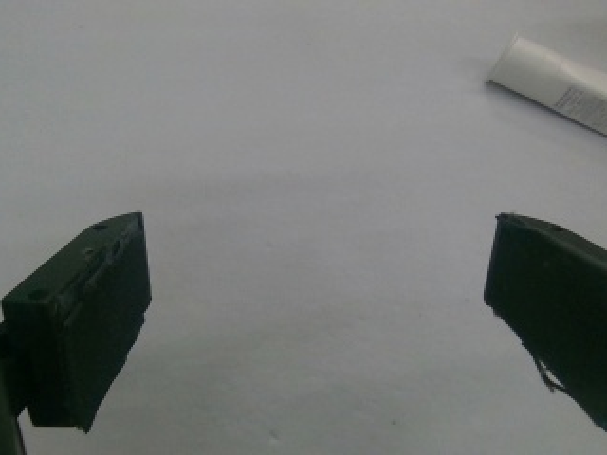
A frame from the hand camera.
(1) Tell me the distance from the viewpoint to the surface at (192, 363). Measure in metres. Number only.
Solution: 0.122
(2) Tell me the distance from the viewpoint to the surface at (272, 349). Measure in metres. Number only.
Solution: 0.129
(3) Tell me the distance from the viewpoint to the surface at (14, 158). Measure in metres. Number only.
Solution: 0.156
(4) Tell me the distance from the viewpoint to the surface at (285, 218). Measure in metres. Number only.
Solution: 0.160
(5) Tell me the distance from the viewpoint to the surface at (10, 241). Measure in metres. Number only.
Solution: 0.135
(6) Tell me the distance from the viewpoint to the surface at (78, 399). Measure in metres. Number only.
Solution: 0.063
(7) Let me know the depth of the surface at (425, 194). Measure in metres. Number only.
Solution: 0.179
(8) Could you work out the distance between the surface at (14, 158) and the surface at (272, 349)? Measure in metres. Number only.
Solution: 0.128
